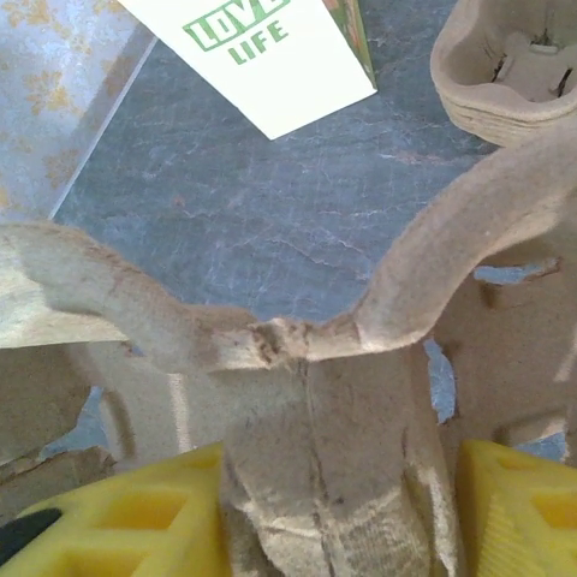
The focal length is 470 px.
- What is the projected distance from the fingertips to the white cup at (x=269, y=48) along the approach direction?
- about 30.8 cm
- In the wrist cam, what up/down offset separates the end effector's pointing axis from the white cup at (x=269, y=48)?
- 7.8 cm up
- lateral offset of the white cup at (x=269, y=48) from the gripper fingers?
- 6.4 cm left
